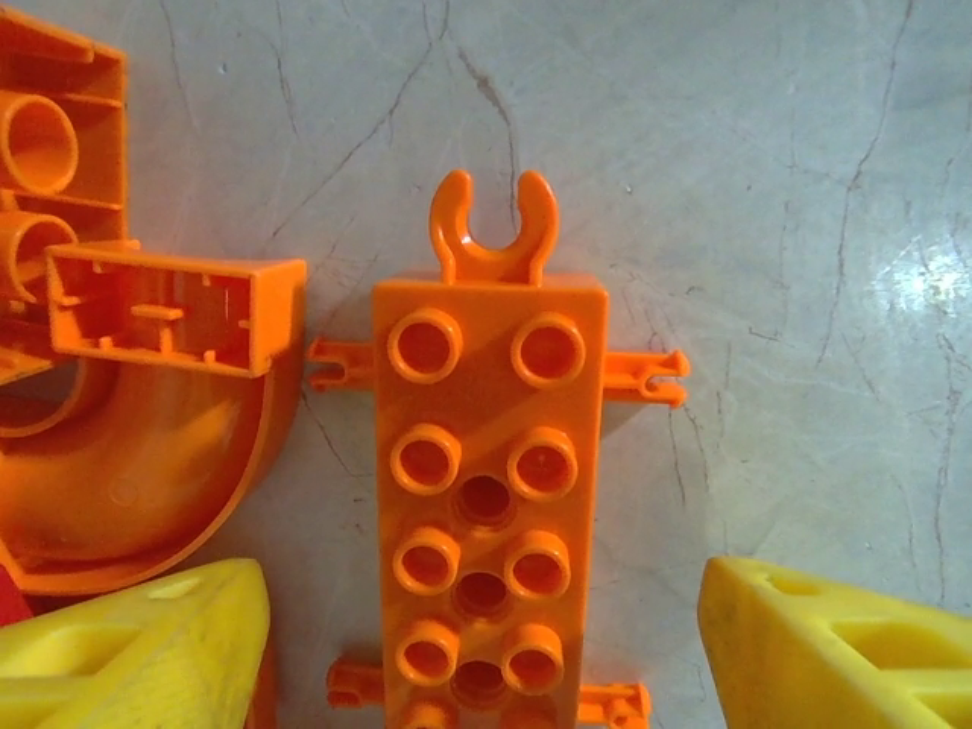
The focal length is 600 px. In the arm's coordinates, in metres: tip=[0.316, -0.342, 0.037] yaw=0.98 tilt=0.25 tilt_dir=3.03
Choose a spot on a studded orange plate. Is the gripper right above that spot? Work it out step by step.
Studded orange plate: at (489, 456)
Spot straight below the gripper: (482, 592)
Error right in the image ≈ 0.002 m
Error up in the image ≈ 0.024 m
Image right, in the arm's axes = (cos(yaw), sin(yaw)) = (cos(0.98), sin(0.98)) = (0.557, 0.830)
Image up, in the arm's axes = (-sin(yaw), cos(yaw)) = (-0.830, 0.557)
Move = error right · image right + error up · image up = 0.002 · (0.557, 0.830) + 0.024 · (-0.830, 0.557) = (-0.019, 0.015) m
New position = tip + move = (0.316, -0.342) + (-0.019, 0.015) = (0.297, -0.327) m
Length of the move = √((-0.019)² + 0.015²) = 0.024 m
Lined up (within 0.02 m)? 0.024 ≥ 0.02, so no
